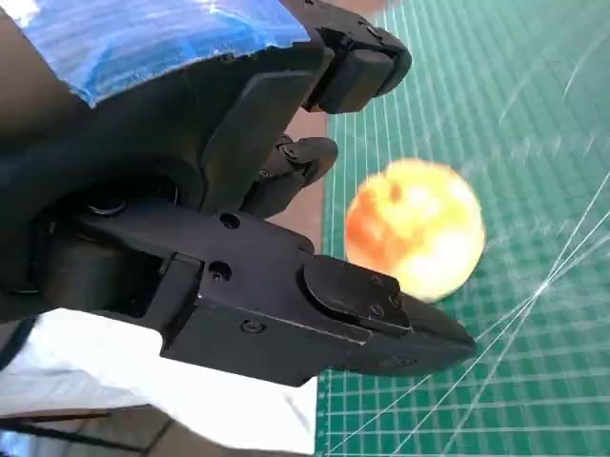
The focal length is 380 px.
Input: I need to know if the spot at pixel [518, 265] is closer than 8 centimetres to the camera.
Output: no
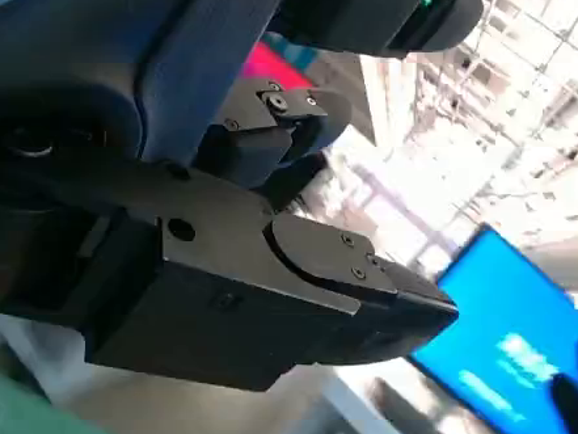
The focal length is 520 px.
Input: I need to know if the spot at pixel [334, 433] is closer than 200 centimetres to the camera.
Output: yes
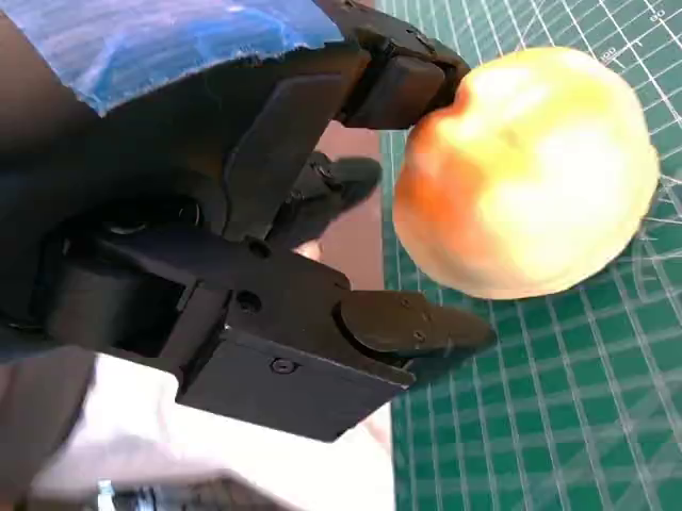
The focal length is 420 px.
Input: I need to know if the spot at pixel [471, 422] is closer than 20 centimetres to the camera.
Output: yes
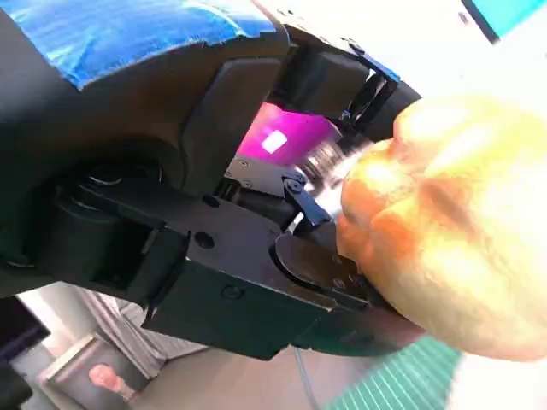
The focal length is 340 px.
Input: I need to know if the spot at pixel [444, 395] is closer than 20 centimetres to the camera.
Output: no
